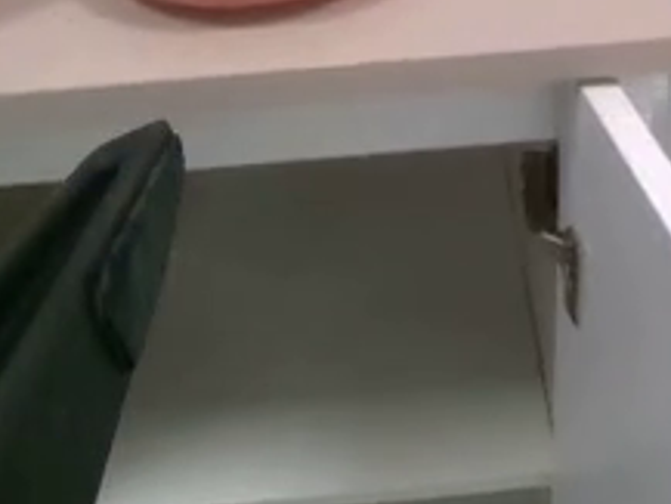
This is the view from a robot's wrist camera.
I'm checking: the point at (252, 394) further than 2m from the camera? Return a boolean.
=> false
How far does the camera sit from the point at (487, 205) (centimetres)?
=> about 86.1cm
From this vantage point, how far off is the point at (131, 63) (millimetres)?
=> about 441mm
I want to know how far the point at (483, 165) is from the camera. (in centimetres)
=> about 89.4cm
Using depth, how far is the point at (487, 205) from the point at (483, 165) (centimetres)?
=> about 5.0cm
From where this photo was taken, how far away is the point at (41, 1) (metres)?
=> about 0.491m
